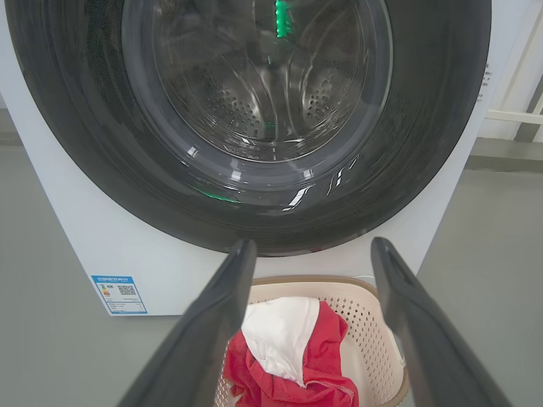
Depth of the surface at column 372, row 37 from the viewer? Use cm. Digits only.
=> 31.1
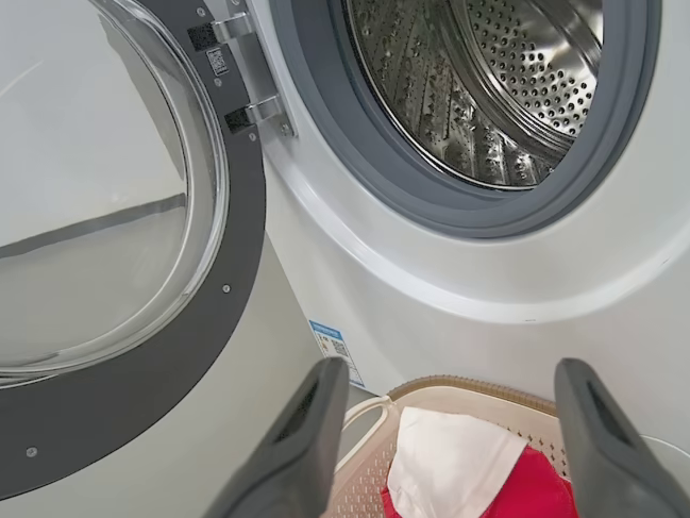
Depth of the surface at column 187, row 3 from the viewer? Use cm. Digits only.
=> 47.9
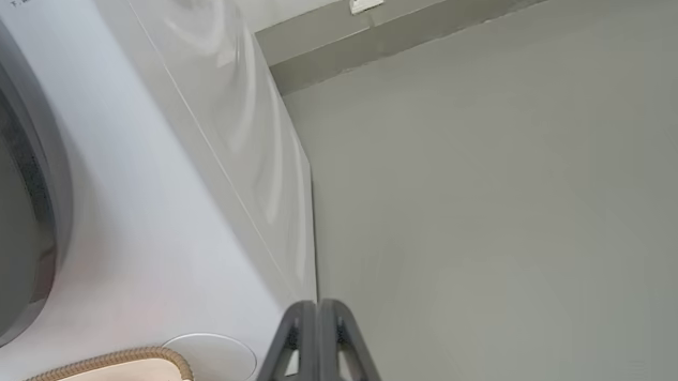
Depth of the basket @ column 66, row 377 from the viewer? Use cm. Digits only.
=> 52.8
